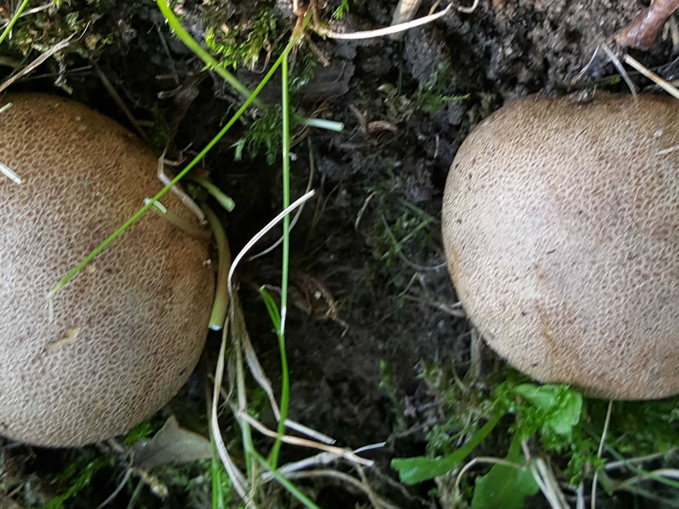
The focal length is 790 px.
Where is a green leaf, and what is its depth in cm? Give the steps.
Location: (440, 463)
Edges: (400, 477), (502, 416)
Size in pixels = √((502 - 400)² + (477 - 416)²) = 119 px
Real size ≈ 2.5 cm
Distance = focal length × real size / size in pixels = 790 × 2.5 / 119 = 16.6 cm
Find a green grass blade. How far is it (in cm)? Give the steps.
Location: (284, 268)
Edges: (272, 462), (295, 39)
Size in pixels = √((295 - 272)² + (462 - 39)²) = 424 px
Real size ≈ 8.3 cm
Distance = focal length × real size / size in pixels = 790 × 8.3 / 424 = 15.5 cm
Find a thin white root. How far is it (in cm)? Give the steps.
Location: (385, 30)
Edges: (319, 34), (450, 10)
Size in pixels = √((450 - 319)² + (34 - 10)²) = 133 px
Real size ≈ 2.4 cm
Distance = focal length × real size / size in pixels = 790 × 2.4 / 133 = 14.3 cm
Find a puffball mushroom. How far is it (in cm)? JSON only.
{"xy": [616, 242], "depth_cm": 14.1}
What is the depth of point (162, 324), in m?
0.154
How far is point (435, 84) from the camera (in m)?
0.165
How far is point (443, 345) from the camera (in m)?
0.193
